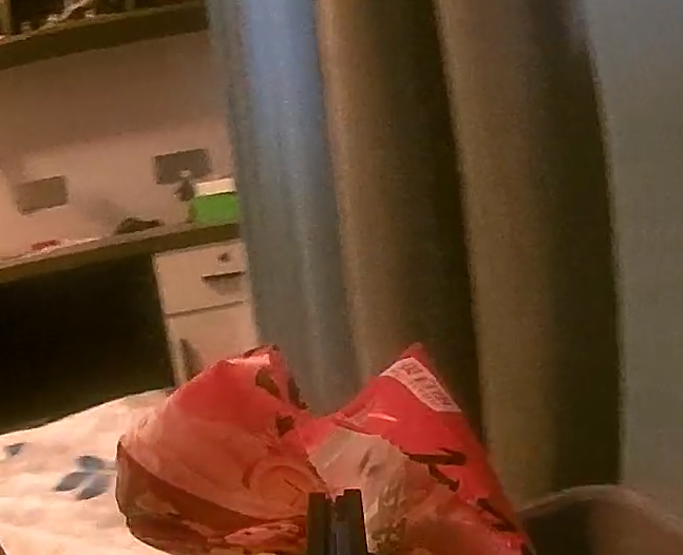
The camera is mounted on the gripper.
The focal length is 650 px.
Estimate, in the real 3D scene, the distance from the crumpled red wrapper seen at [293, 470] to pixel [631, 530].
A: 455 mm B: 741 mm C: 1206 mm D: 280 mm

D

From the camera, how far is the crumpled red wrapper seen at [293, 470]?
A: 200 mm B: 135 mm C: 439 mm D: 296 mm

B

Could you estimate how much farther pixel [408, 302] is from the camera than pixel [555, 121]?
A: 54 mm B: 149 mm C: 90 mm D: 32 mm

A

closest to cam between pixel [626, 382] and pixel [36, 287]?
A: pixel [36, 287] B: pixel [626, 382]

B

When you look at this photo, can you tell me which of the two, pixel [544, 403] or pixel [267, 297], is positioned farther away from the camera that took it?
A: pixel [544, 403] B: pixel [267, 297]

B

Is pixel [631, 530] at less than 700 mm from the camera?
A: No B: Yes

B

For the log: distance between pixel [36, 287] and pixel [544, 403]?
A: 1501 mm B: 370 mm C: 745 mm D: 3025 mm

A

